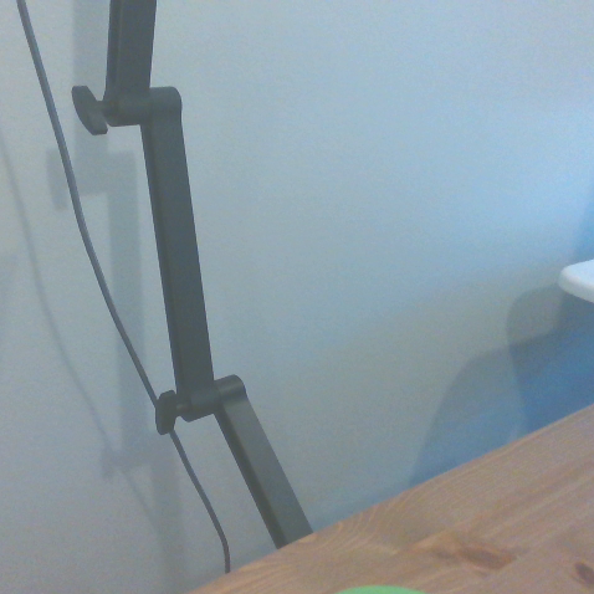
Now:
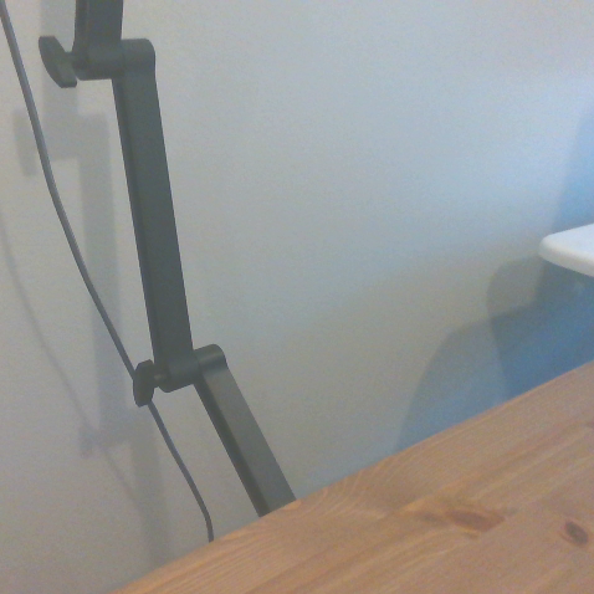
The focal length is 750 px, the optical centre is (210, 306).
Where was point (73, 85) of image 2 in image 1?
[104, 132]
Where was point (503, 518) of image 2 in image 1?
[515, 557]
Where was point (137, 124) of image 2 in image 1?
[164, 167]
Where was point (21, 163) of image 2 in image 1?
[52, 198]
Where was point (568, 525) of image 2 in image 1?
[579, 566]
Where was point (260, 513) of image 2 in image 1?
[277, 545]
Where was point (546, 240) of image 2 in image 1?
[565, 271]
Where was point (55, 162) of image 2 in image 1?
[84, 197]
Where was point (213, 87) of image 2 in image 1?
[237, 124]
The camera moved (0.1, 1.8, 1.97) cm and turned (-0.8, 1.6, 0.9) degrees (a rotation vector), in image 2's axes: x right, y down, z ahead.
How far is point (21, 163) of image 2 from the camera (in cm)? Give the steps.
Match in image 1: (52, 198)
Lens distortion: small
Corrected for the turn = (52, 198) rotated by (0.8, -1.6, -0.9) degrees = (28, 189)
Disparity in y = 189 - 163 = 26 px
Pixels from centre = 189 - 306 = -117 px
Depth = (focal length * move down - pixels from centre * move ahead) / disparity = (750 * 1.8 - (-117) * 1.97) / 26 = (1350 - (-230.49)) / 26 = 1580.49 / 26 = 60.8 cm
